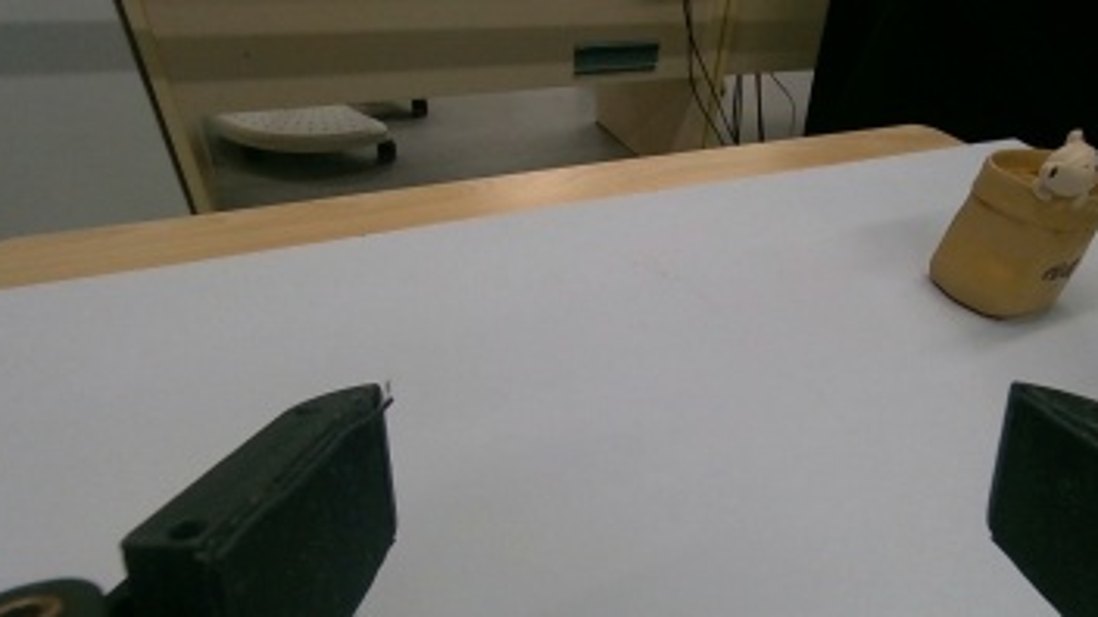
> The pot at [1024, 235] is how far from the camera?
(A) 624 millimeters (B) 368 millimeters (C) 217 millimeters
B
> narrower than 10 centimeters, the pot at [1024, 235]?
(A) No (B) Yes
B
